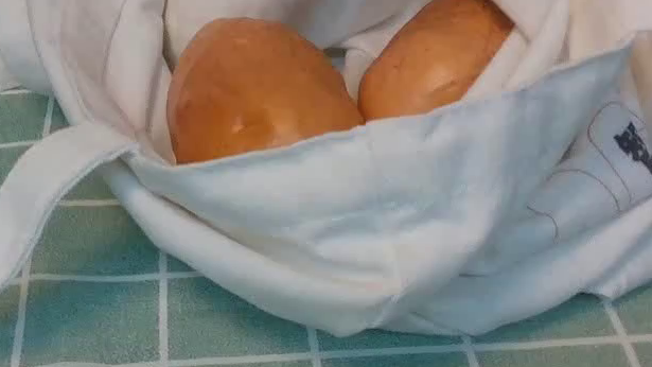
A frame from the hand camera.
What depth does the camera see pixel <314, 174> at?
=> 248 mm
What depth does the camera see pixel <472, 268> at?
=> 278 mm
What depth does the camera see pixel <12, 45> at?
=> 351 mm
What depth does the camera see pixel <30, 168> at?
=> 272 mm
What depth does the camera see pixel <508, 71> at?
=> 297 mm
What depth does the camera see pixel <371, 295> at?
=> 254 mm
